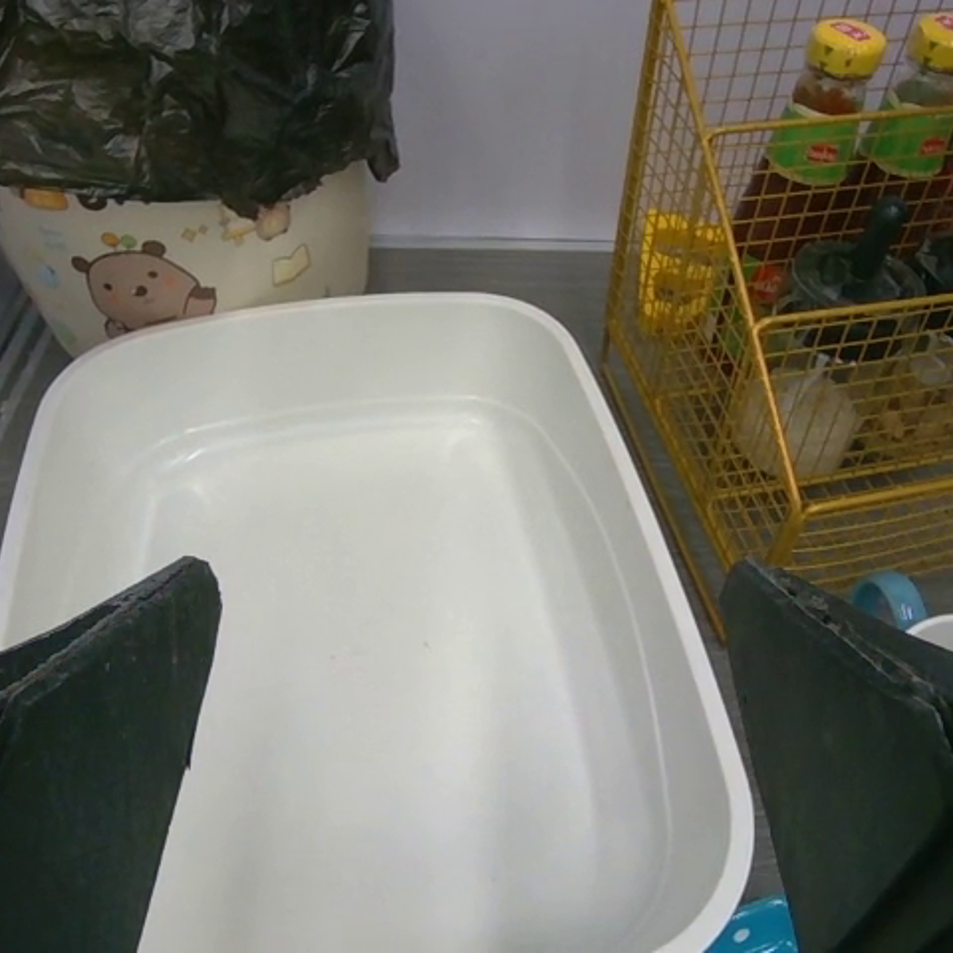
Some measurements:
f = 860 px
From the camera's view, does the gripper sit left or right of the bottle cap at (848, 44)?
A) left
B) right

A

The white tub at (467, 779) is fixed in place; which horizontal direction should the bottle cap at (848, 44) be shifted to reach it?
A) right
B) left

B

The small bottle at (906, 139) stays put; if you carried the white tub at (467, 779) there, would you move it right or left across the image?
A) right
B) left

A

With the white tub at (467, 779) as the fixed target, is the small bottle at (906, 139) moved down or up in the image?
A) down
B) up

A

To be placed on the bottle cap at (848, 44), does the white tub at (467, 779) have to go down or up in the frame?
A) up
B) down

A

gripper goes 30 inches forward, fingertips short of the small bottle at (906, 139)?
A) Yes
B) No

B

